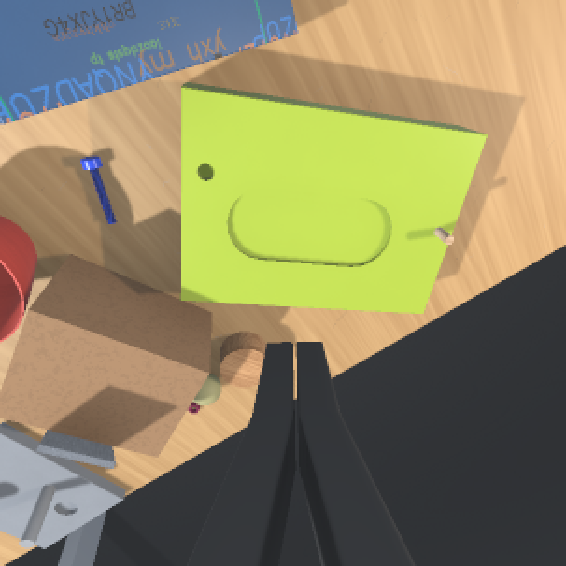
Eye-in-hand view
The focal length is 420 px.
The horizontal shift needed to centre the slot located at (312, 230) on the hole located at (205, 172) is 7.4cm.
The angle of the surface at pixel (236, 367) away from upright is 90°.
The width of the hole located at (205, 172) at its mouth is 1.0cm.
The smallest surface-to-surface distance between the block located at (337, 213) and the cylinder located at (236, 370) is 4.9cm.
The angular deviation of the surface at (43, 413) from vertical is 90°.
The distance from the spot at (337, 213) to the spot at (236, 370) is 15.2cm.
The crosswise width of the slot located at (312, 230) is 4.7cm.
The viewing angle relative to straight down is 28°.
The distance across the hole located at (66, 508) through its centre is 2.2cm.
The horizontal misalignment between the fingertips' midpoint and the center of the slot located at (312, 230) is 4.0cm.
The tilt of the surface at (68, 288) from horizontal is 90°.
